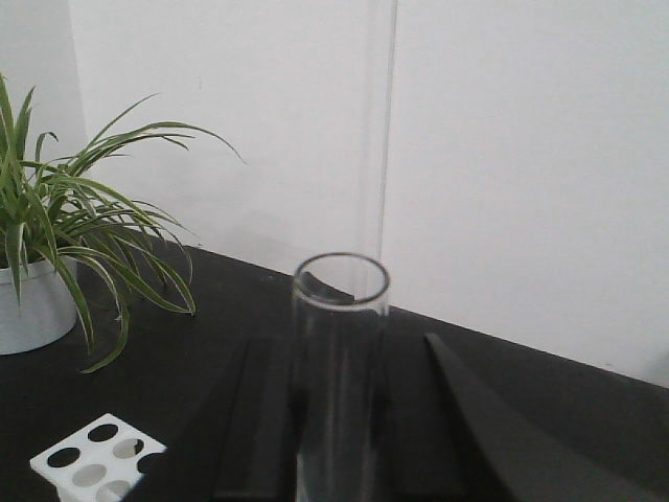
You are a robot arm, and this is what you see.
- Quick one: depth of the spot at pixel <401, 282>, in meters?
= 0.843
- Please report how much more distance separates the camera from the spot at pixel <207, 185> than from the spot at pixel <104, 426>. [meters]
= 0.565
- Tell me which of the spot at pixel <562, 103> and the spot at pixel <276, 465> is more distant from the lens.
= spot at pixel <562, 103>
- Can you measure the spot at pixel <287, 50> to the spot at pixel <562, 103>, in meters?
= 0.423
- Is it the spot at pixel <287, 50> or the spot at pixel <643, 415> that's farther from the camera?
= spot at pixel <287, 50>
- Find the distance between the spot at pixel <104, 426> and the spot at pixel <643, 415>. [meters]
= 0.598
